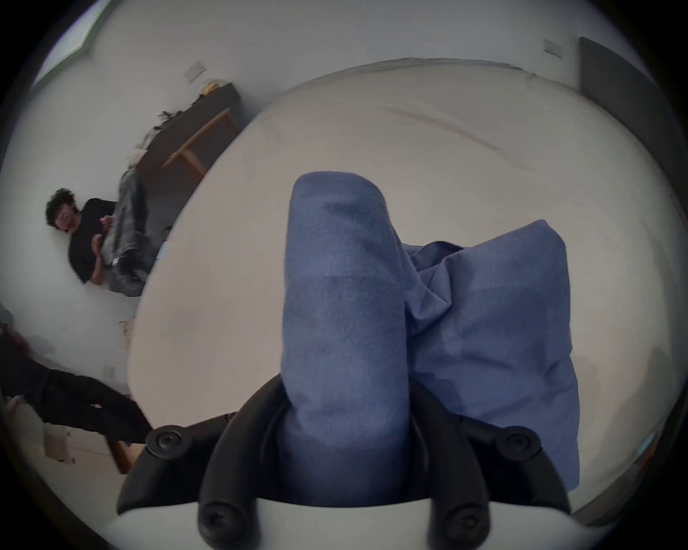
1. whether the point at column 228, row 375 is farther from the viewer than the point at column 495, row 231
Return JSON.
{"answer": true}
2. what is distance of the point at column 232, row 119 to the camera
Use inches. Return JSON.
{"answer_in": 29.3}
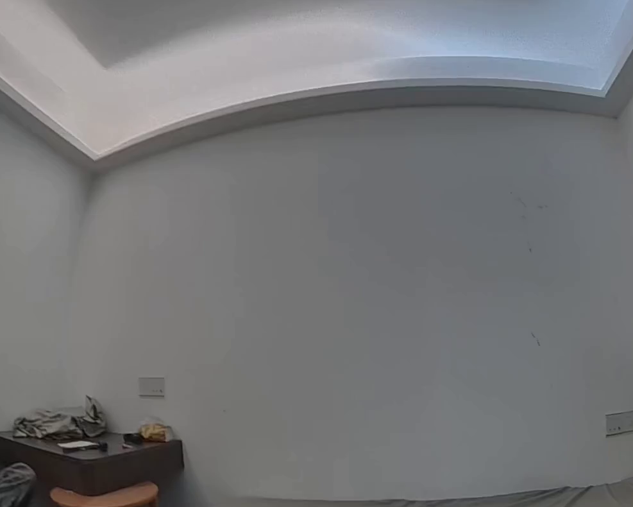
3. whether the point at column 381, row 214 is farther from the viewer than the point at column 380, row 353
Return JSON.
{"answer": true}
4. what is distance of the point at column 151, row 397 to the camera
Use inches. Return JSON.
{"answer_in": 65.3}
